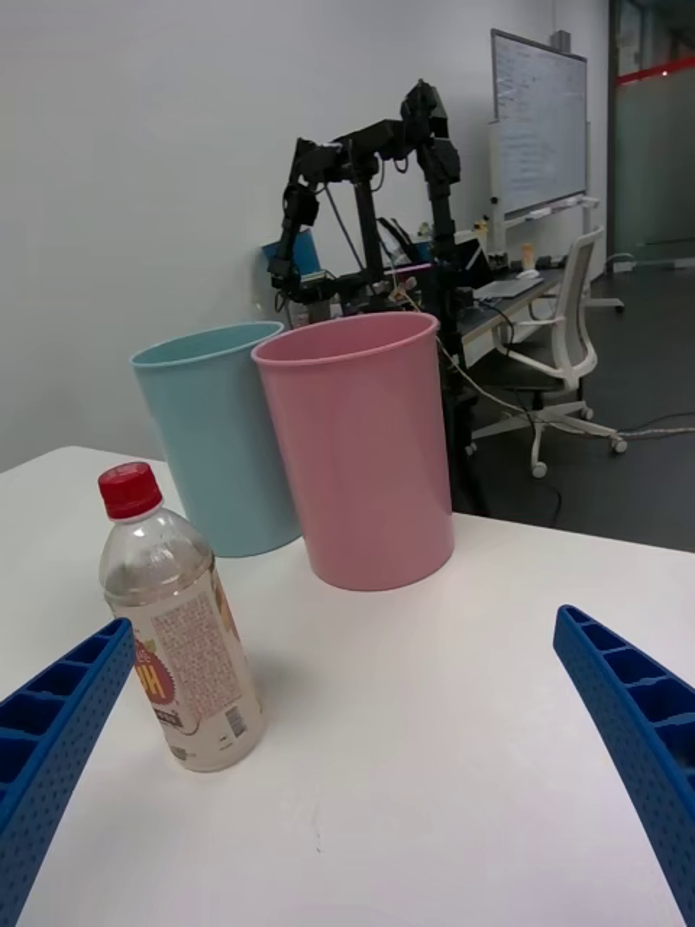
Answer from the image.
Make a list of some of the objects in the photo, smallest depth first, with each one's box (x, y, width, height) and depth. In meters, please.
- plastic bottle: [98, 462, 166, 310], 0.321 m
- pink trash bin: [252, 311, 201, 280], 0.441 m
- light blue trash bin: [130, 322, 170, 234], 0.537 m
- white office chair: [471, 227, 156, 251], 2.289 m
- laptop: [473, 277, 69, 23], 2.467 m
- whiteboard: [492, 30, 94, 184], 3.447 m

